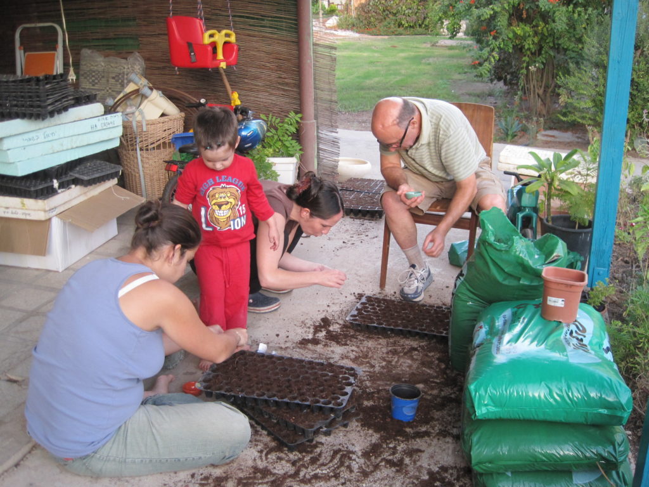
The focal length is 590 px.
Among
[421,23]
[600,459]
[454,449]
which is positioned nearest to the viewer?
[600,459]

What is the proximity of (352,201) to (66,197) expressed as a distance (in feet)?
7.91

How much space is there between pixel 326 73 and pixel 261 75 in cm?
59

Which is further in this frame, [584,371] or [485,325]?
[485,325]

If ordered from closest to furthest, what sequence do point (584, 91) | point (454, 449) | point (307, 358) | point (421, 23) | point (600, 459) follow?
point (600, 459) → point (454, 449) → point (307, 358) → point (584, 91) → point (421, 23)

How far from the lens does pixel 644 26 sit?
23.0 ft

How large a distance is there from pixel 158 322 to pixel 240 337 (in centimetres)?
79

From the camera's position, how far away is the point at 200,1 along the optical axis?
16.9 ft

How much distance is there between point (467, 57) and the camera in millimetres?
14336

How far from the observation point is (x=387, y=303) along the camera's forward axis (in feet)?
12.1

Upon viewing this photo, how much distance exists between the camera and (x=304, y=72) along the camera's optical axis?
17.4 feet

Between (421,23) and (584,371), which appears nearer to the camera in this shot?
(584,371)

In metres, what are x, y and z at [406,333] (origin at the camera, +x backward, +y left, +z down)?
(-3.38, -0.47, 0.52)

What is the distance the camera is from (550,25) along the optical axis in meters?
7.83

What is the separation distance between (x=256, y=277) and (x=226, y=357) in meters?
1.10

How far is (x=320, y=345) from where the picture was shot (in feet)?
10.8

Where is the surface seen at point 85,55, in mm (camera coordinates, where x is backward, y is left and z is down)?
(-5684, 2293, -1801)

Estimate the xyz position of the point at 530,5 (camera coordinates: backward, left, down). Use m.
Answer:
(-7.86, -2.73, -3.16)

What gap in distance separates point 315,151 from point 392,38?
42.8 feet

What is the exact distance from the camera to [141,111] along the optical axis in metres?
4.97

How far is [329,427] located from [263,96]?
3.70 m

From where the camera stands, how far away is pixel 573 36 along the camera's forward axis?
7.88 metres

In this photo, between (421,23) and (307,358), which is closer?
(307,358)
